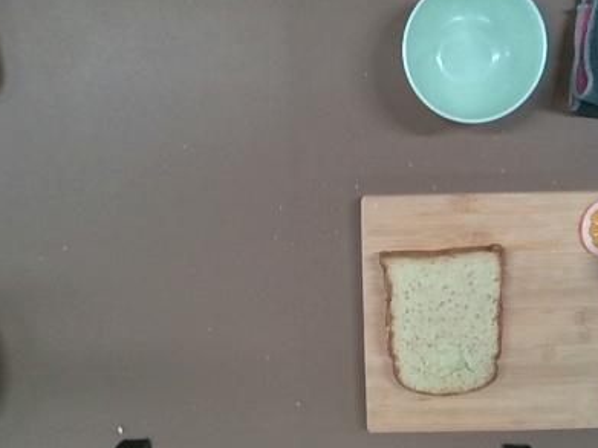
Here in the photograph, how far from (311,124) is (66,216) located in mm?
255

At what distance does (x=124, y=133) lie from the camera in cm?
58.4

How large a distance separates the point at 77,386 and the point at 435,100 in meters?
0.456

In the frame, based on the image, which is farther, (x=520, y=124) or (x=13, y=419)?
(x=13, y=419)

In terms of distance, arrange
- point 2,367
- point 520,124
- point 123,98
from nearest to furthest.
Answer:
1. point 520,124
2. point 123,98
3. point 2,367

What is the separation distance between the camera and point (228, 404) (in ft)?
2.006

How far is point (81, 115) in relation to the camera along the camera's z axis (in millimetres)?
587

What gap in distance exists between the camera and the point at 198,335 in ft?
1.984

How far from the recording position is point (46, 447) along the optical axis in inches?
25.39

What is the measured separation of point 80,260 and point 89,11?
23.5 centimetres

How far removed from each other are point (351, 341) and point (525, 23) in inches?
13.15

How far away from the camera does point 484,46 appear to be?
513mm

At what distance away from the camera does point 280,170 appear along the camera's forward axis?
570 millimetres

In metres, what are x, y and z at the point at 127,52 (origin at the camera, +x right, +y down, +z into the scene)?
(-0.156, -0.158, 0.572)

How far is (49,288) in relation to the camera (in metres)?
0.617

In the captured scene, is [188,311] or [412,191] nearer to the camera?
[412,191]

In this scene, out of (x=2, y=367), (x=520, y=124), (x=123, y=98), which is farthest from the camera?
(x=2, y=367)

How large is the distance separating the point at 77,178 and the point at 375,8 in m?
0.324

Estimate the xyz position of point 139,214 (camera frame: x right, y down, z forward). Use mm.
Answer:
(-151, -8, 594)

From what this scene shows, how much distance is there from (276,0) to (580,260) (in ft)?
1.217

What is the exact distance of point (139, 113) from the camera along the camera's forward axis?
0.579 meters

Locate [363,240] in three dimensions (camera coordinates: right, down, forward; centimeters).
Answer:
(6.1, 1.6, 55.6)

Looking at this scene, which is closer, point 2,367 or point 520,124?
point 520,124
